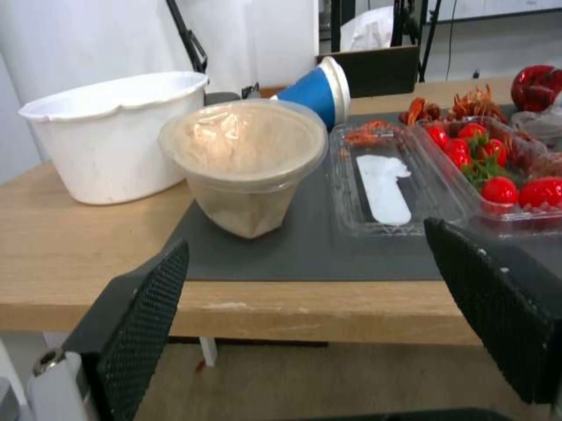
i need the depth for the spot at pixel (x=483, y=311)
About 3.3 inches.
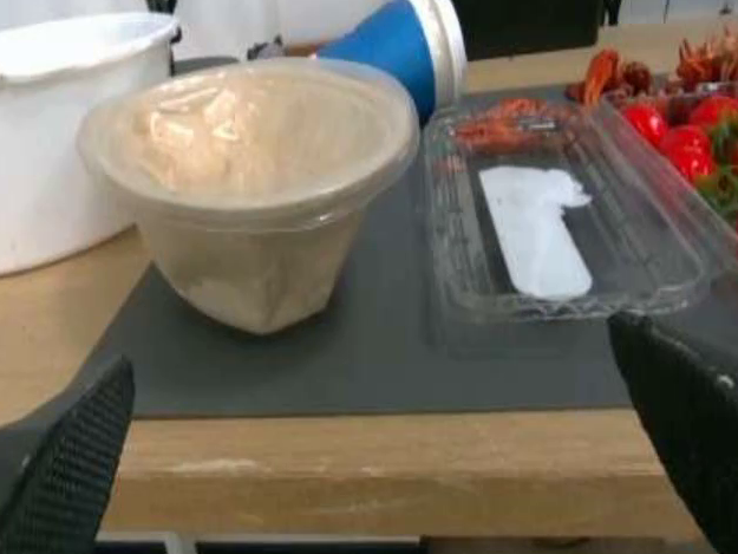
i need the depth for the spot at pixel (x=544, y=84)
About 22.7 inches.
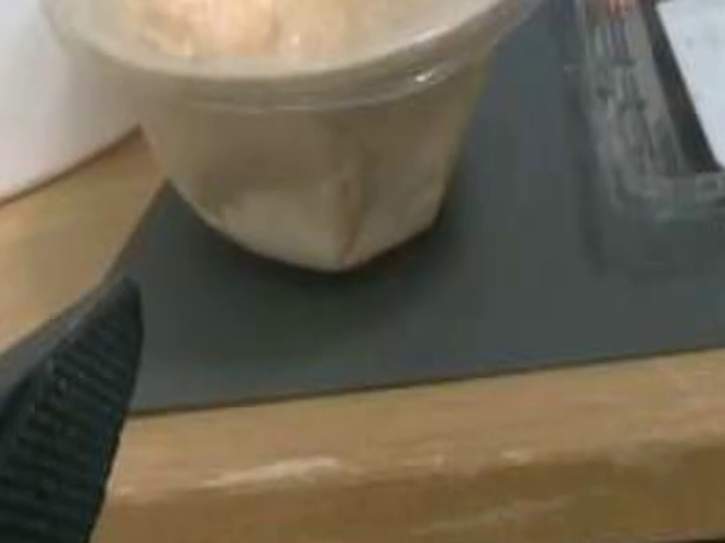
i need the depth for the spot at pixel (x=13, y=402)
About 3.7 inches.
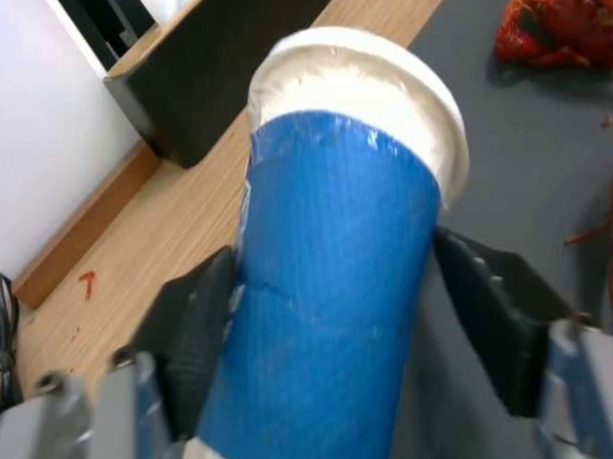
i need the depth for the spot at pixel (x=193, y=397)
About 3.5 inches.
